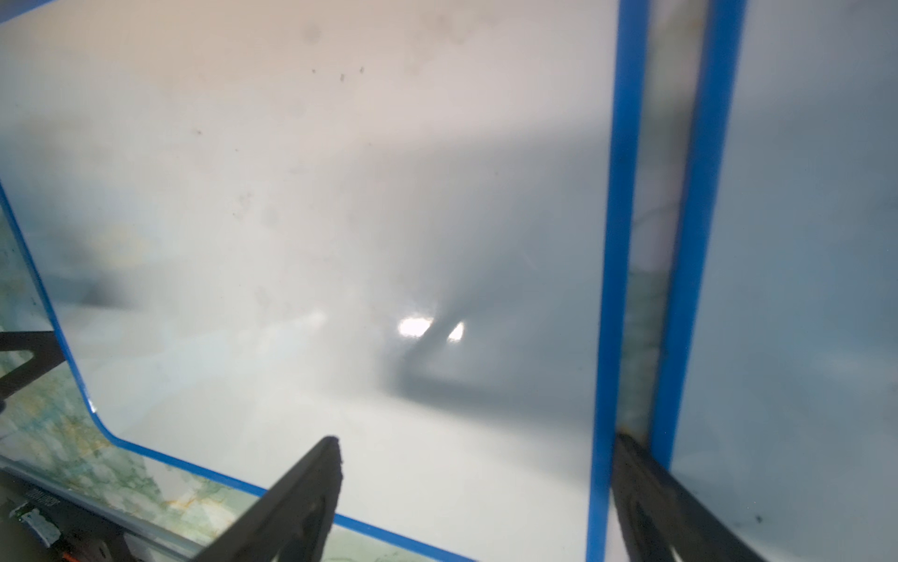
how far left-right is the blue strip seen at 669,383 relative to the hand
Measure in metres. 0.057 metres to the right.
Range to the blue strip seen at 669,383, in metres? Roughly 0.089 metres.
